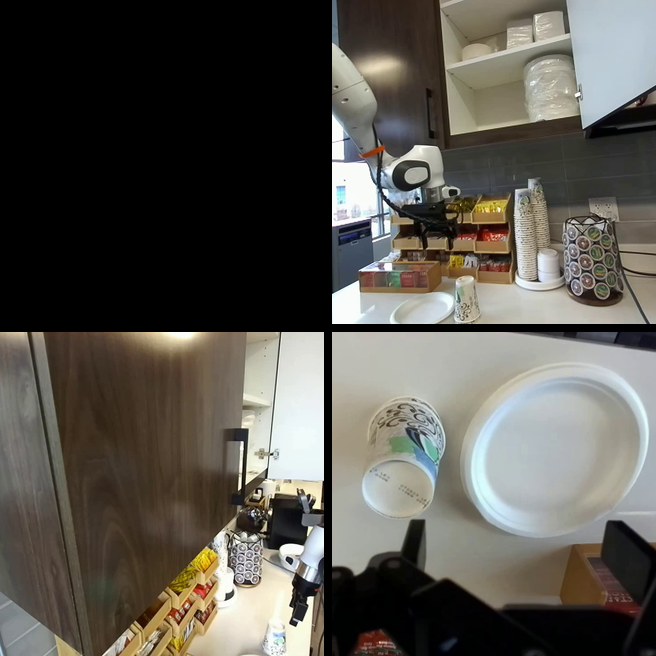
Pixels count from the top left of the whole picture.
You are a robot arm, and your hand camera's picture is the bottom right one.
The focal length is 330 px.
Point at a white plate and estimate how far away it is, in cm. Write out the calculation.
Position in the image: (557, 449)
Opposite edges: (467, 496), (642, 401)
Size in the image = √((642 − 467)² + (496 − 401)²) = 199 px
True size ≈ 22.5 cm
Distance from the camera = focal length × true size ÷ size in the image = 330 × 22.5 ÷ 199 = 37.3 cm
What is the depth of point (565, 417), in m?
0.389
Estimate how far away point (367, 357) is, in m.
0.342
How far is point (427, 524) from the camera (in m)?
0.457
